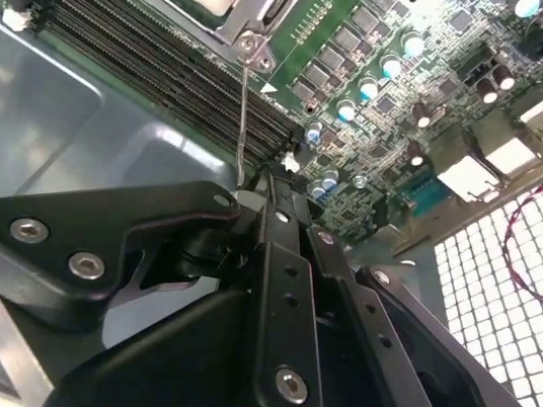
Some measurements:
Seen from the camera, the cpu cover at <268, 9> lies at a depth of 0.173m.
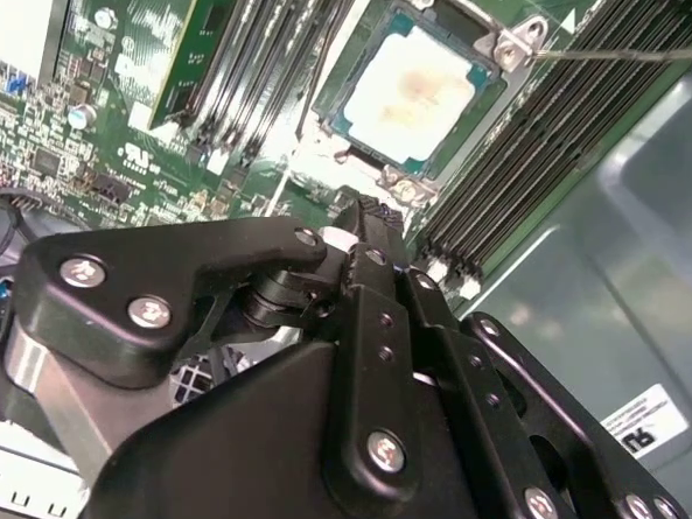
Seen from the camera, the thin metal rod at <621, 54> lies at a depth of 0.181m.
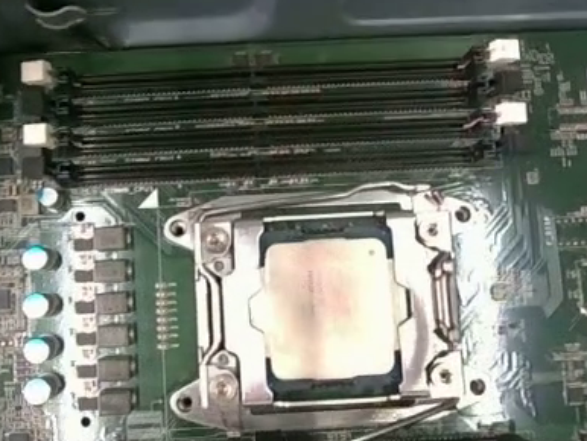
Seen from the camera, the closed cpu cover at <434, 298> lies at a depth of 0.195m.
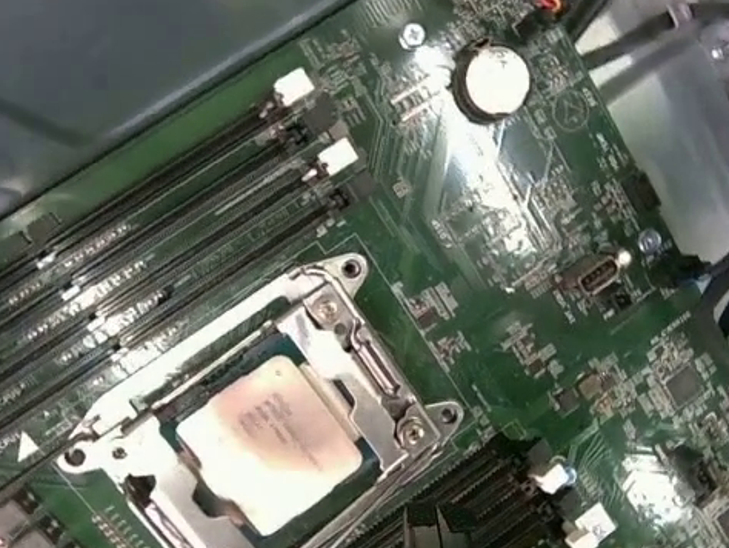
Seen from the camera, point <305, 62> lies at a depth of 0.175m.
